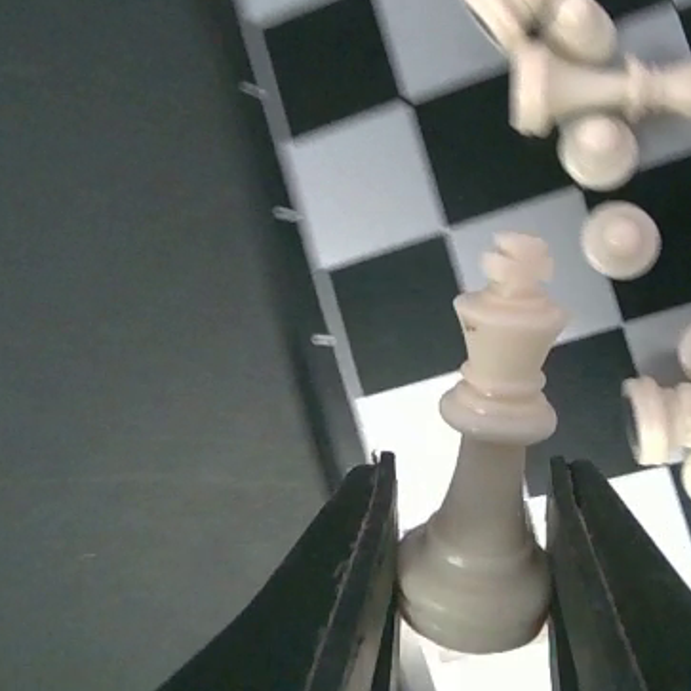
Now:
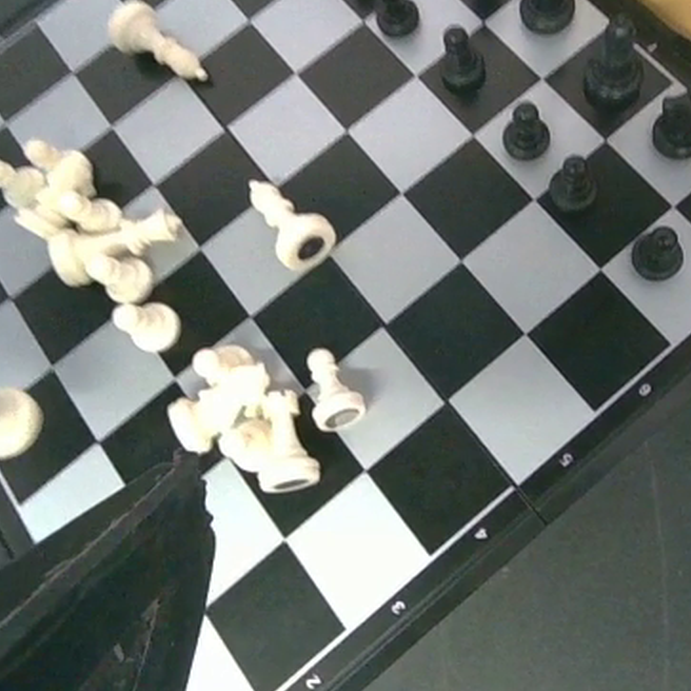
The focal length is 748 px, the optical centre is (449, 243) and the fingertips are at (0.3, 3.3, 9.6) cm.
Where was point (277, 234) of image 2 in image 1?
out of view
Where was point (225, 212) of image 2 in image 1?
out of view
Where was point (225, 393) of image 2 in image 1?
out of view
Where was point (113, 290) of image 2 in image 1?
[580, 165]
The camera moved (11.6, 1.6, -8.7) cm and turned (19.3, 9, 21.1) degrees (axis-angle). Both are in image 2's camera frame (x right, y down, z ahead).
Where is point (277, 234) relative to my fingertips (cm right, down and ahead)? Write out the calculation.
In image 1: out of view, so can't triangulate
Depth ≈ 25.1 cm
Right of the camera = (x - centre x) × depth / focal length = (277 - 449) × 25.1 / 748 = -5.8 cm
Down from the camera = (y - centre y) × depth / focal length = (234 - 243) × 25.1 / 748 = -0.3 cm
Offset = (right, down, depth) - fingertips = (-5.8, -0.3, 25.1) - (0.3, 3.3, 9.6) = (-6.1, -3.6, 15.5) cm
Is that point where the fingertips would close? no
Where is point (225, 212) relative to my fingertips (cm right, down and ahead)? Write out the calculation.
In image 1: out of view, so can't triangulate
Depth ≈ 25.7 cm
Right of the camera = (x - centre x) × depth / focal length = (225 - 449) × 25.7 / 748 = -7.7 cm
Down from the camera = (y - centre y) × depth / focal length = (212 - 243) × 25.7 / 748 = -1.1 cm
Offset = (right, down, depth) - fingertips = (-7.7, -1.1, 25.7) - (0.3, 3.3, 9.6) = (-8.0, -4.4, 16.1) cm
Is that point where the fingertips would close? no
